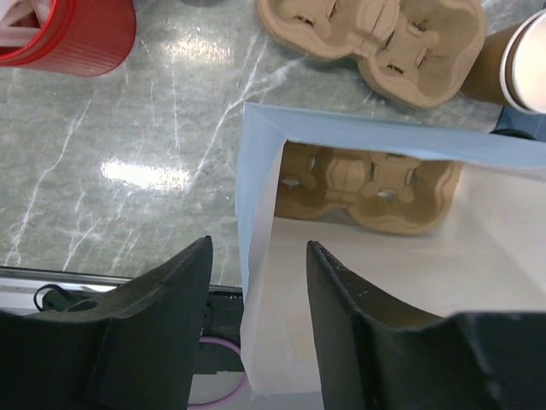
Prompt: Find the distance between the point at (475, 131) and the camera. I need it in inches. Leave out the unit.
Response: 15.0

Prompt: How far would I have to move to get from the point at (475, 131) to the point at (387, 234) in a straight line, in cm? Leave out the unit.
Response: 16.4

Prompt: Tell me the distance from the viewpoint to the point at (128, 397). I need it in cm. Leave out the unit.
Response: 7.0

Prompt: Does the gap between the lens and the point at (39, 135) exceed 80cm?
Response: no

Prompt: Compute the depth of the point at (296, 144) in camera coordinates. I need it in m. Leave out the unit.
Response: 0.362

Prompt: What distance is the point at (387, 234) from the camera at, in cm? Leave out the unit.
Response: 35.3

